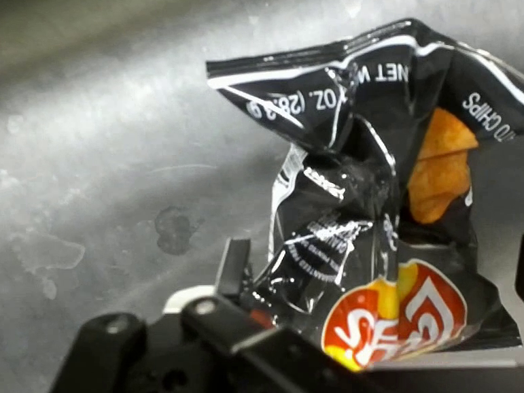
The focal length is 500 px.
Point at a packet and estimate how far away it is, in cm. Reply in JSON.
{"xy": [382, 100], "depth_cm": 14.6}
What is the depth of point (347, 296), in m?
0.17
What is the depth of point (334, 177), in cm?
18.0
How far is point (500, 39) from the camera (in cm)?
19.5
